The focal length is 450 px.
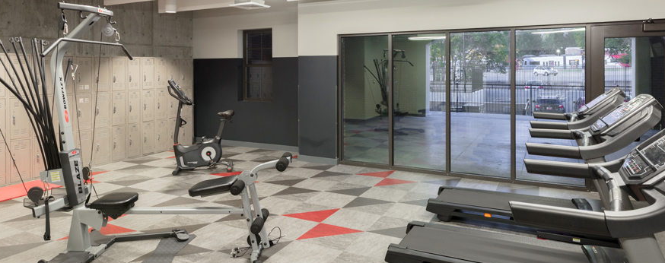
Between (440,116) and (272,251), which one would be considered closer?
(272,251)

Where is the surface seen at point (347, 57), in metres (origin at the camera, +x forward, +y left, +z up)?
(7.39, -0.24, 1.22)

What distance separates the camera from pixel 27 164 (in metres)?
6.45

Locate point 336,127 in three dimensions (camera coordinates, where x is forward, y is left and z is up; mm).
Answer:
(7470, -68, 70)

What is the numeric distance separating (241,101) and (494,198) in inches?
229

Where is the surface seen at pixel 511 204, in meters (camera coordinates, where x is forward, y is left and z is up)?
(2.17, -0.85, -0.35)

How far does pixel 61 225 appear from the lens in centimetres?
453

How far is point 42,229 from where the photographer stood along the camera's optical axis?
14.5 feet

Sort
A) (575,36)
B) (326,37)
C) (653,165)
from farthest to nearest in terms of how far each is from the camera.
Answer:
(326,37), (575,36), (653,165)

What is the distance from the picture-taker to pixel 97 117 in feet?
24.5

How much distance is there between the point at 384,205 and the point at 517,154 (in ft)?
7.49

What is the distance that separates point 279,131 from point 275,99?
0.62 m

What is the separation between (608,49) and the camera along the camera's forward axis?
565cm

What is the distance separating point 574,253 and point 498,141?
10.1 feet

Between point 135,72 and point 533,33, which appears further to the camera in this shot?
point 135,72

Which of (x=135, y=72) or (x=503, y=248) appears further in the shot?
(x=135, y=72)

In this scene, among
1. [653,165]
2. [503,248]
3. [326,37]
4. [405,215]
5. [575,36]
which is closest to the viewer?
[653,165]

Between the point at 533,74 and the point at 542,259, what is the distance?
3458 millimetres

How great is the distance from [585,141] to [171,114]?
750 centimetres

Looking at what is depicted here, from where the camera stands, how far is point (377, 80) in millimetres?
7211

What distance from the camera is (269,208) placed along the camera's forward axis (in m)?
5.16

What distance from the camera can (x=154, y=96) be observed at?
855 centimetres

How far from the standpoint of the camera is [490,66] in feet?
20.9
